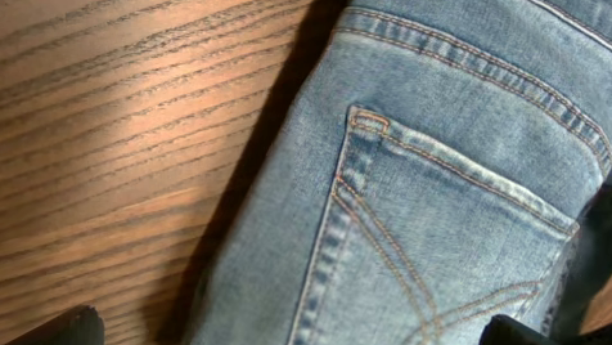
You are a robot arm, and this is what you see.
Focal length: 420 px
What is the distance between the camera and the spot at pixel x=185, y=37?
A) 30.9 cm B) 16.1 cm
B
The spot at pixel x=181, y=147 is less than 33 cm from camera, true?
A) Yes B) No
A
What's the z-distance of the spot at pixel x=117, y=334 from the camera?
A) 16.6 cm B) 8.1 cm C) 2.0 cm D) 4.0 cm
A
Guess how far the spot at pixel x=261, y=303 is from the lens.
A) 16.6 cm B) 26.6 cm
A
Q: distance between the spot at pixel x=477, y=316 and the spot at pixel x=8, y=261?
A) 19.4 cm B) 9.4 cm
A
